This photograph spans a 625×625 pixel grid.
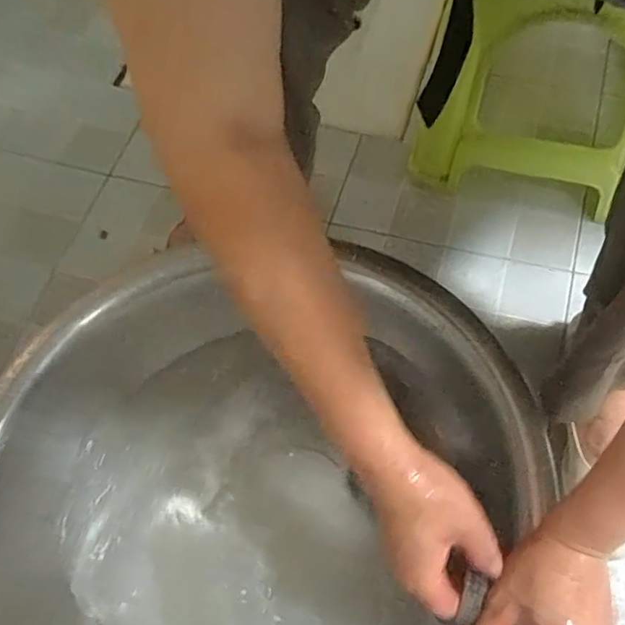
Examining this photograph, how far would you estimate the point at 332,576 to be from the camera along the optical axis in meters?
0.495

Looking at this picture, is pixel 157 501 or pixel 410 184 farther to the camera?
pixel 410 184

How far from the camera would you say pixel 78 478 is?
1.778 ft

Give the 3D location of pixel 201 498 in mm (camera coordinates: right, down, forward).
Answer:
(-105, 183, 550)

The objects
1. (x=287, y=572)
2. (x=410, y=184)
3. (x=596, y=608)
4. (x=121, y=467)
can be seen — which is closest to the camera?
(x=596, y=608)

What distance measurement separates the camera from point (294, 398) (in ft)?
1.960

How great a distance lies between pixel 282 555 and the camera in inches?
20.15

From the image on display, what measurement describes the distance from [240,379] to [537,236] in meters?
0.391

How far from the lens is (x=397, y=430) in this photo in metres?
0.338

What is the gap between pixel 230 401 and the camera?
23.15 inches

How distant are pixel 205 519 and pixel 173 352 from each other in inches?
6.58

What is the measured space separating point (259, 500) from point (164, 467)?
98mm

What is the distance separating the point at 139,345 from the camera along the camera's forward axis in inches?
22.84

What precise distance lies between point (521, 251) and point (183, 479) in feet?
1.502

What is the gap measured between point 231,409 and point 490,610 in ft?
1.064

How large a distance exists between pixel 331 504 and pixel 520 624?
0.237 m

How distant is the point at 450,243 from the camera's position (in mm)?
684

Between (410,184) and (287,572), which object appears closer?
(287,572)

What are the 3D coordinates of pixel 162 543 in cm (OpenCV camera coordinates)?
(-13.9, 22.0, 53.1)

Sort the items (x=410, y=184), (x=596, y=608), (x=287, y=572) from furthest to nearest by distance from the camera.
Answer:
1. (x=410, y=184)
2. (x=287, y=572)
3. (x=596, y=608)

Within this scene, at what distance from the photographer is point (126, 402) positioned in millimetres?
570

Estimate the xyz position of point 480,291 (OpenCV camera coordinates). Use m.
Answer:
(0.198, -0.022, 0.646)

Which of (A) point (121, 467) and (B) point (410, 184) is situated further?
(B) point (410, 184)
